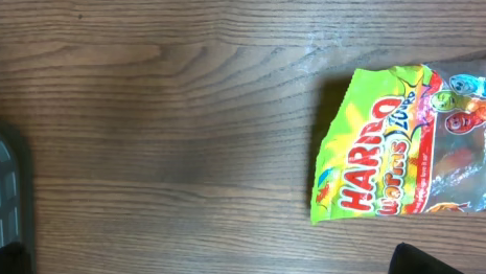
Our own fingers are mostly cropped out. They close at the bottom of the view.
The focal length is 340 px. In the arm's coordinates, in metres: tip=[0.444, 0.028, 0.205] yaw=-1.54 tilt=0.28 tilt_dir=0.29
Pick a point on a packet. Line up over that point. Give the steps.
Packet: pixel (430, 119)
Where the gripper would land: (221, 137)
Offset right in the image ≈ 0.161 m
Offset up in the image ≈ 0.022 m
Image right, in the arm's axes = (cos(yaw), sin(yaw)) = (cos(-1.54), sin(-1.54)) = (0.031, -1.000)
Image up, in the arm's axes = (-sin(yaw), cos(yaw)) = (1.000, 0.031)
Move = offset right * image right + offset up * image up = 0.161 * (0.031, -1.000) + 0.022 * (1.000, 0.031) = (0.027, -0.160) m
New position = tip + move = (0.444, 0.028) + (0.027, -0.160) = (0.471, -0.132) m
Length of the move = sqrt(0.027^2 + (-0.160)^2) = 0.162 m
Lined up already (within 0.02 m)? 0.162 >= 0.02, so no
